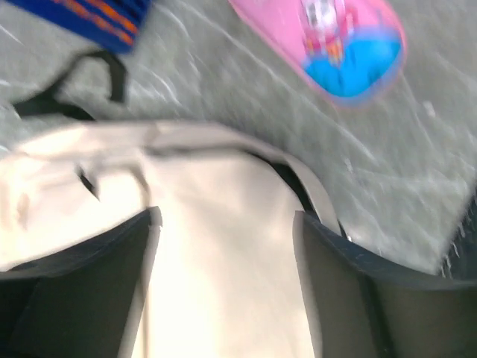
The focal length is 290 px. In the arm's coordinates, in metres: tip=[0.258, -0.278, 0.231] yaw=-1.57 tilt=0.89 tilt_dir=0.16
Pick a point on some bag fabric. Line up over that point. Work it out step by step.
Bag fabric: pixel (224, 297)
Where the gripper would land: (254, 200)
Offset right in the picture ≈ -0.028 m
Offset up in the picture ≈ -0.090 m
Picture right, in the arm's axes = (cos(yaw), sin(yaw)) = (cos(-1.57), sin(-1.57)) = (0.001, -1.000)
Picture up, in the arm's axes = (-sin(yaw), cos(yaw)) = (1.000, 0.001)
Move = offset right · picture right + offset up · picture up = -0.028 · (0.001, -1.000) + (-0.090) · (1.000, 0.001) = (-0.090, 0.028) m
Target = tip + move = (0.258, -0.278) + (-0.090, 0.028) = (0.168, -0.250) m
Length of the move = √((-0.090)² + 0.028²) = 0.094 m
Lined up before the move (within 0.02 m)? 0.094 ≥ 0.02, so no
